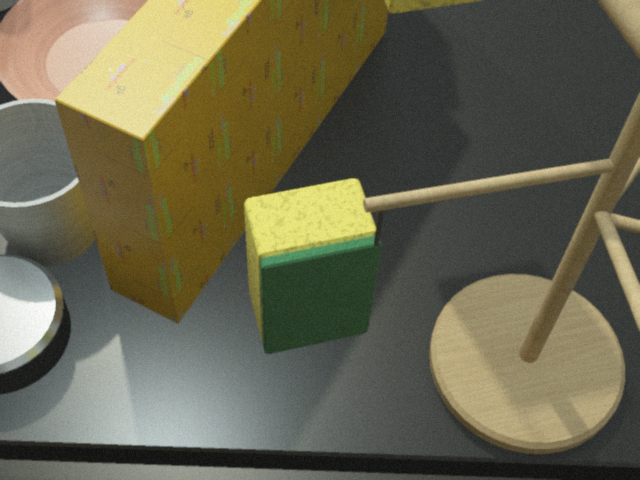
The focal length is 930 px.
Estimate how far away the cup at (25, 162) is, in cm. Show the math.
Physical size ≈ 10.9 cm
Endpoints: (8, 103), (56, 264)
Apparent size = √((56 - 8)² + (264 - 103)²) = 168 px
Distance from the camera = focal length × physical size / apparent size = 930 × 10.9 / 168 = 60.3 cm
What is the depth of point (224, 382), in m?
0.585
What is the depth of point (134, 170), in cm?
47.9
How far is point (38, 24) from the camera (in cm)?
73.6
